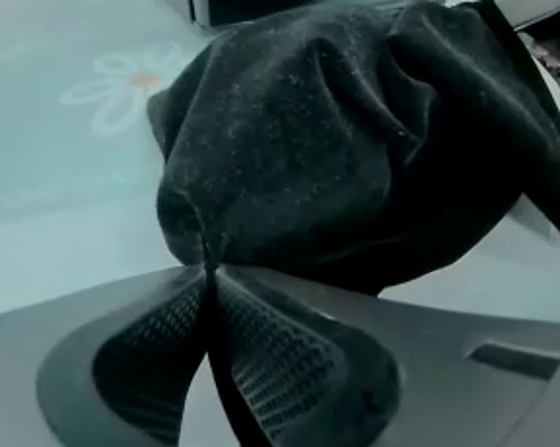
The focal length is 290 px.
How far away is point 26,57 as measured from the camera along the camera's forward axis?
24.5 centimetres

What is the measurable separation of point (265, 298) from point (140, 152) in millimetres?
159

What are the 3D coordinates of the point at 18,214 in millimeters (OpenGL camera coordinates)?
(-178, -8, -159)

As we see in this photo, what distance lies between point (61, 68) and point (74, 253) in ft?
0.778

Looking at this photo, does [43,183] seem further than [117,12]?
No

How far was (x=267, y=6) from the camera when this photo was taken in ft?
0.766

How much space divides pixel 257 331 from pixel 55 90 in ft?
0.965

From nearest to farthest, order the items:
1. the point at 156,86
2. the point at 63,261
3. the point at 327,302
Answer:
the point at 327,302 → the point at 63,261 → the point at 156,86

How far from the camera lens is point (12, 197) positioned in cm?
16.2

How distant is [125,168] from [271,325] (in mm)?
160

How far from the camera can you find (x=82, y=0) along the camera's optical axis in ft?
1.172

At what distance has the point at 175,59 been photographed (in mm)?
254

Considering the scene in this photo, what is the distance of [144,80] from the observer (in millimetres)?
234

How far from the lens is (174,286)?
9.5 cm

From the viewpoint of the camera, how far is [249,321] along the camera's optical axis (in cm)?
9.8

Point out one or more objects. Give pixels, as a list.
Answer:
- bag (370, 148)

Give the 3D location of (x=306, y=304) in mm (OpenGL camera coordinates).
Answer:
(8, -23, -89)

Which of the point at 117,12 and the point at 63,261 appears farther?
the point at 117,12
